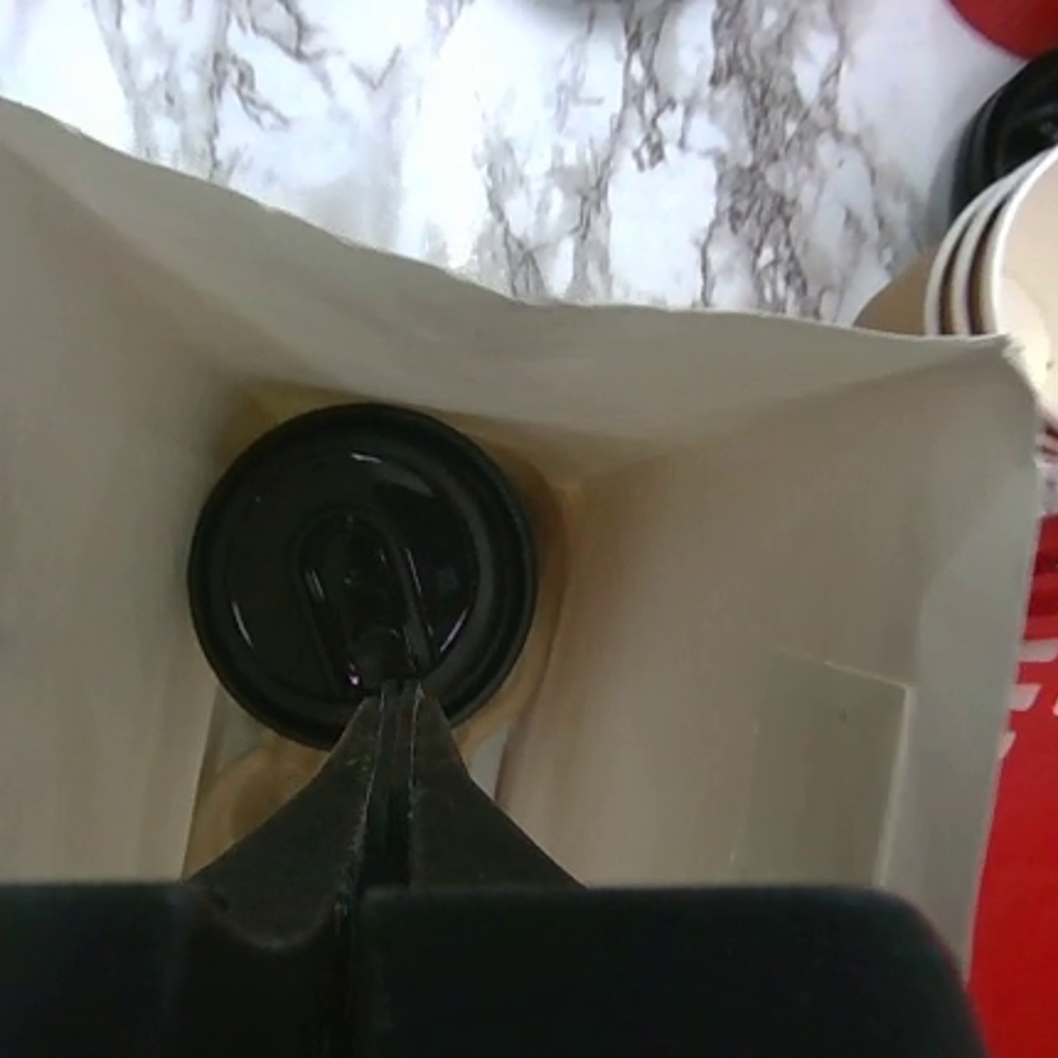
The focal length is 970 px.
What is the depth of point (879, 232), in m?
0.37
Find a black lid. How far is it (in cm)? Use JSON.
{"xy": [362, 552], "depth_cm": 23.6}
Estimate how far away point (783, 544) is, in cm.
14.6
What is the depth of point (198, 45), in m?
0.35
